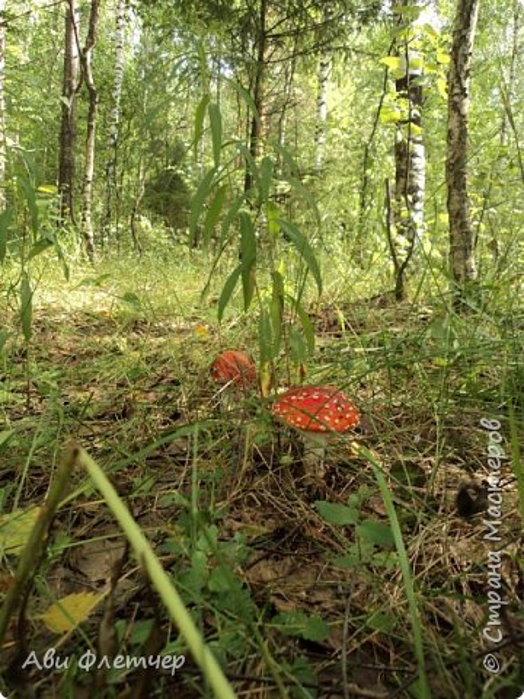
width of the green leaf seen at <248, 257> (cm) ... 1.5
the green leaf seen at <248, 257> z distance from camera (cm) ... 70.3
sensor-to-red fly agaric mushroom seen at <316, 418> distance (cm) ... 69.0
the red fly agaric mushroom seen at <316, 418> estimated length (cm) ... 10.0
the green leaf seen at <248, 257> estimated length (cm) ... 10.0
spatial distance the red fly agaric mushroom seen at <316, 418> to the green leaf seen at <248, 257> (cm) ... 18.2
